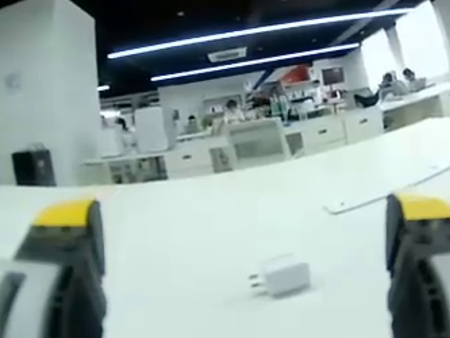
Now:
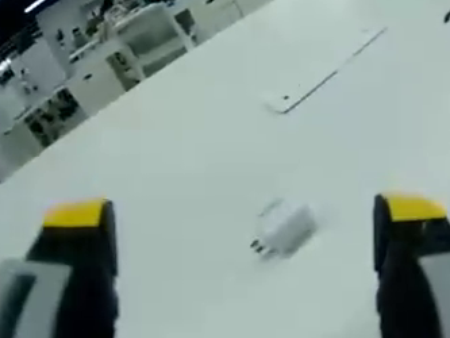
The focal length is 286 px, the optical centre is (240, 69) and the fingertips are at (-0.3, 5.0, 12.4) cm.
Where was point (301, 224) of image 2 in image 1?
[300, 275]
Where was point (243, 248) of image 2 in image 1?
[242, 281]
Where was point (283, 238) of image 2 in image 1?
[279, 282]
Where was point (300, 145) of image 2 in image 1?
[334, 235]
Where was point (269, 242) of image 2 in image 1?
[267, 281]
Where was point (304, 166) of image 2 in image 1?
[329, 248]
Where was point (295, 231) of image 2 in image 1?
[292, 281]
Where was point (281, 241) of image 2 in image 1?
[277, 285]
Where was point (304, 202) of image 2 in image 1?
[310, 262]
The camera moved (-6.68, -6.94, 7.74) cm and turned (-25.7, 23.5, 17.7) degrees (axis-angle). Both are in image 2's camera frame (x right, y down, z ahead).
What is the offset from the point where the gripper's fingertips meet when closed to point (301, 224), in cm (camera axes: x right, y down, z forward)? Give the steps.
Same point in image 1: (300, 275)
Lens distortion: too large to triangulate
Depth ≈ 24.2 cm
Right of the camera ≈ 5.8 cm
Down from the camera ≈ 15.0 cm
Offset = (right, down, depth) - fingertips = (5.8, 15.0, 24.2) - (-0.3, 5.0, 12.4) = (6.1, 10.0, 11.8) cm
Between the fingers? no
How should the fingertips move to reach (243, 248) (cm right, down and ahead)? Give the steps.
Same point in image 1: (242, 281)
Lens distortion: too large to triangulate
Depth ≈ 26.2 cm
Right of the camera ≈ 0.3 cm
Down from the camera ≈ 19.1 cm
Offset = (right, down, depth) - fingertips = (0.3, 19.1, 26.2) - (-0.3, 5.0, 12.4) = (0.6, 14.1, 13.8) cm
Between the fingers? no
